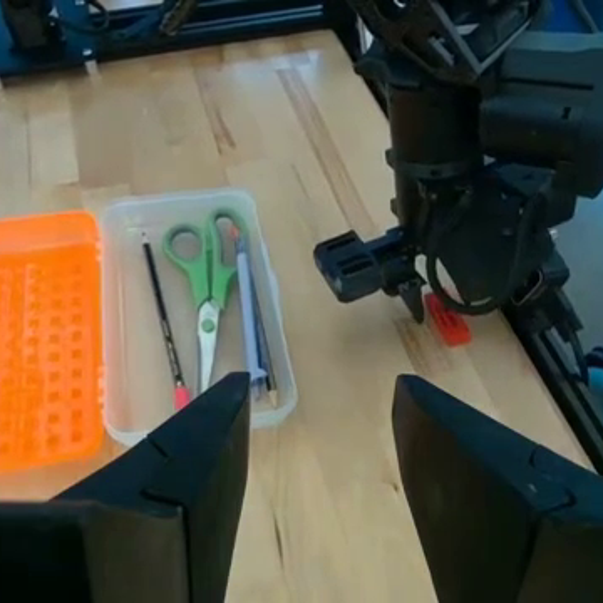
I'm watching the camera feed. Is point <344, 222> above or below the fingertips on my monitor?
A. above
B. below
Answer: A
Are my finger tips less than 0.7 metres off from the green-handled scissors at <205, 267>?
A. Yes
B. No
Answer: A
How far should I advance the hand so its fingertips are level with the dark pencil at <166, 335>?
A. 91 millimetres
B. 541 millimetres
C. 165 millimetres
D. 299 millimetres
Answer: D
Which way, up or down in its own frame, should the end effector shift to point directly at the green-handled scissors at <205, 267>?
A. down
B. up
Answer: A
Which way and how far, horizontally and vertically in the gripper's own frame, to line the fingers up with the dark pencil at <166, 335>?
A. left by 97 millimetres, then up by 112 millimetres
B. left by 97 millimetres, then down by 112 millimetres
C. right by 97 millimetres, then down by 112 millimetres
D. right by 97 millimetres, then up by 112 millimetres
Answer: B
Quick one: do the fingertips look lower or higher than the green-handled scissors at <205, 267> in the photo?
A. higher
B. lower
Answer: B
